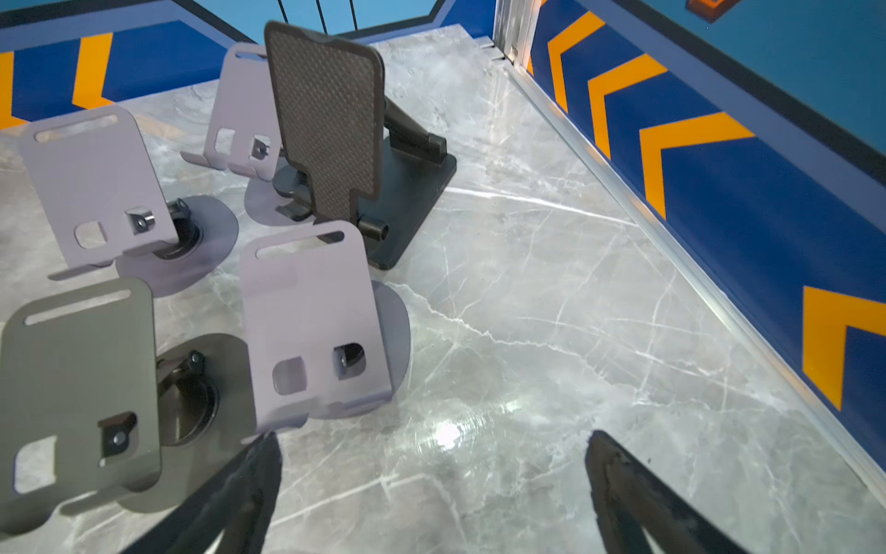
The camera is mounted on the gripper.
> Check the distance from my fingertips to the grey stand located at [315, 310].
81 mm
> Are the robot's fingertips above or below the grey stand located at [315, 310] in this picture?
below
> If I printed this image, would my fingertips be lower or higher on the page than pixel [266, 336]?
lower
